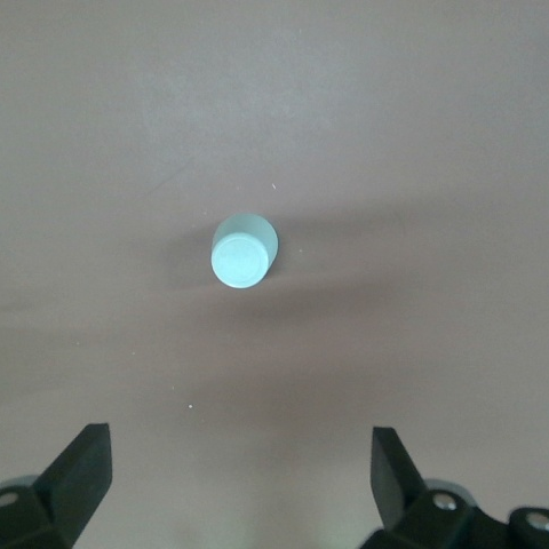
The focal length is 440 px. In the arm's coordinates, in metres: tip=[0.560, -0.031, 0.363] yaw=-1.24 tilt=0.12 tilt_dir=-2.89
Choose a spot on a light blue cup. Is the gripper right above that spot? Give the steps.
Light blue cup: pixel (245, 239)
Going straight down, the gripper lands at: (263, 271)
Gap right in the image ≈ -0.016 m
Gap up in the image ≈ 0.032 m
Image right, in the arm's axes = (cos(yaw), sin(yaw)) = (cos(-1.24), sin(-1.24)) = (0.325, -0.946)
Image up, in the arm's axes = (-sin(yaw), cos(yaw)) = (0.946, 0.325)
Move = gap right × image right + gap up × image up = -0.016 × (0.325, -0.946) + 0.032 × (0.946, 0.325) = (0.025, 0.026) m
Target = tip + move = (0.560, -0.031) + (0.025, 0.026) = (0.585, -0.005) m
Length of the move = √(0.025² + 0.026²) = 0.036 m
Lined up (within 0.02 m)? 0.036 ≥ 0.02, so no
